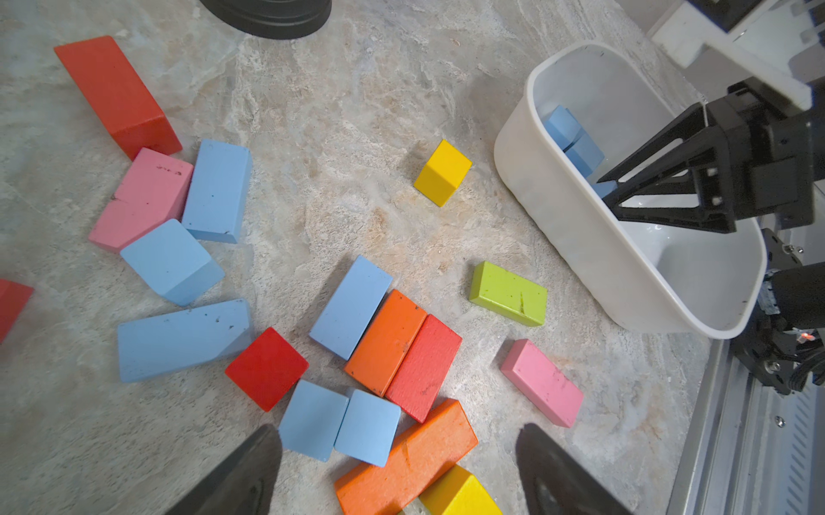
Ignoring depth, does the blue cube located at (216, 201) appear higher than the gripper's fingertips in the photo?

Yes

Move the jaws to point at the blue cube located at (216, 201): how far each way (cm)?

Left: 11.1 centimeters, up: 4.4 centimeters

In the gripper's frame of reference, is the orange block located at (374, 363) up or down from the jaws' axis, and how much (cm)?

Down: 3.9 centimeters

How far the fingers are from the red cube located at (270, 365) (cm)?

About 8.3 centimeters

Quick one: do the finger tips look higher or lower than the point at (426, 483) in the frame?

Higher

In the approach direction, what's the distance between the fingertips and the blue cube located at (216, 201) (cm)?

About 11.0 centimeters

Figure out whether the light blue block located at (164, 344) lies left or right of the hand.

Left

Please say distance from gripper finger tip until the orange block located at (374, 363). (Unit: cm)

About 8.2 centimeters

